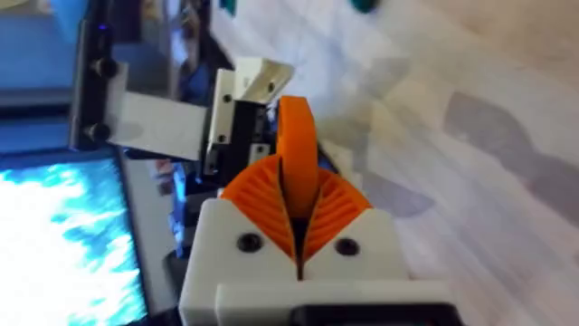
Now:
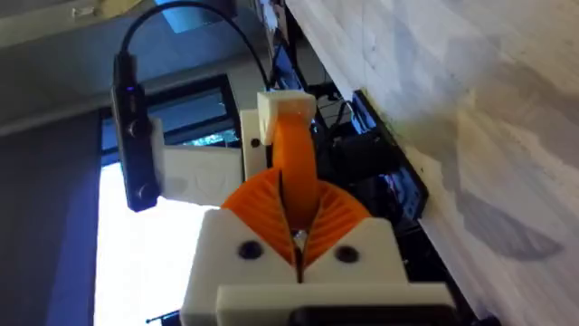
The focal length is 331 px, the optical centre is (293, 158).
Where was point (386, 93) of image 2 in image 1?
[311, 97]
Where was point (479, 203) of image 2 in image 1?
[381, 176]
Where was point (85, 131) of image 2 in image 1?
out of view
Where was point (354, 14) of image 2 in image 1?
[291, 37]
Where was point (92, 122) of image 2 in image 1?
out of view
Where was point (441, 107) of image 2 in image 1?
[359, 104]
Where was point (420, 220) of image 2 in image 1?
hidden
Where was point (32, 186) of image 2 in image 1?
out of view
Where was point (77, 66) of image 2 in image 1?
out of view
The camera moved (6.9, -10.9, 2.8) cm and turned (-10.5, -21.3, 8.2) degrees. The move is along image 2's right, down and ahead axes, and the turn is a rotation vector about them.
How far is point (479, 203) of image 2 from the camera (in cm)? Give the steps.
In image 1: (381, 176)
Lens distortion: small
With the camera's turn undone = (381, 176) rotated by (10.5, 21.3, -8.2) degrees = (534, 86)
Shift in y = 86 − 203 = -117 px
Pixels from centre = 86 − 158 = -72 px
Depth = (focal length × move down − pixels from centre × move ahead) / shift = (331 × (-10.9) − (-72) × 2.8) / (-117) = (-3607.9 − (-201.6)) / (-117) = -3406.3 / (-117) = 29.1 cm
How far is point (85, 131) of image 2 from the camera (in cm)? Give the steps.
In image 1: out of view, so can't triangulate
Estimated depth ≈ 229.3 cm
